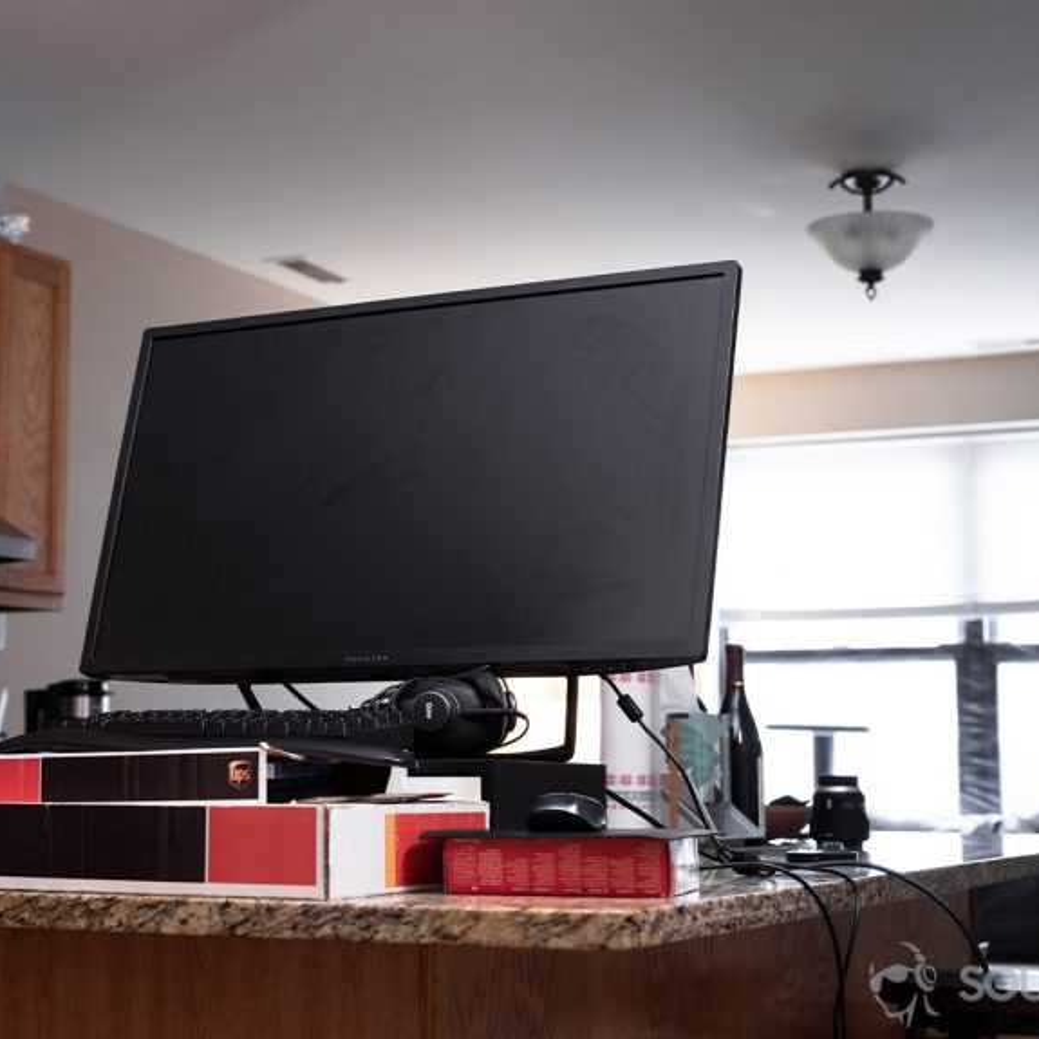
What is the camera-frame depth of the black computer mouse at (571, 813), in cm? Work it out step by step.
Edge pixels: (526, 817), (606, 817)
Physical span across the line of sight: about 5.1 cm
Apparent span = 606 - 526 = 80 px
Focal length: about 1840 px
Distance = focal length * physical span / apparent span = 1840 * 5.1 / 80 = 117.3 cm
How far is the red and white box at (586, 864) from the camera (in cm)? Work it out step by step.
Edge pixels: (441, 864), (700, 864)
Physical span across the line of sight: about 16.0 cm
Apparent span = 700 - 441 = 259 px
Distance = focal length * physical span / apparent span = 1840 * 16.0 / 259 = 113.7 cm
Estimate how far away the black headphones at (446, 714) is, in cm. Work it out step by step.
Edge pixels: (371, 704), (506, 685)
Physical span across the line of sight: about 10.8 cm
Apparent span = sqrt((506 - 371)^2 + (704 - 685)^2) = 136 px
Distance = focal length * physical span / apparent span = 1840 * 10.8 / 136 = 146.1 cm
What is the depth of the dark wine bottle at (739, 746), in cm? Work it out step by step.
Edge pixels: (732, 644), (750, 823)
Physical span across the line of sight: about 20.4 cm
Apparent span = sqrt((750 - 732)^2 + (823 - 644)^2) = 180 px
Distance = focal length * physical span / apparent span = 1840 * 20.4 / 180 = 208.5 cm
